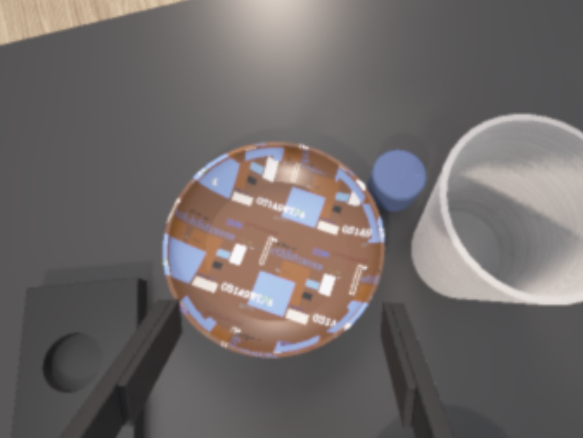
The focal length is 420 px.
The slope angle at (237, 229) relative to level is 0 degrees.
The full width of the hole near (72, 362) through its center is 0.03 m.
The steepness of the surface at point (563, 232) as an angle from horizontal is 82 degrees.
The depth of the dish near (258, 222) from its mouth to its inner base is 0.02 m.
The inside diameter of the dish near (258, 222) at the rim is 0.13 m.
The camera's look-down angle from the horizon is 73 degrees.
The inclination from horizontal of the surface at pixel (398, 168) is 0 degrees.
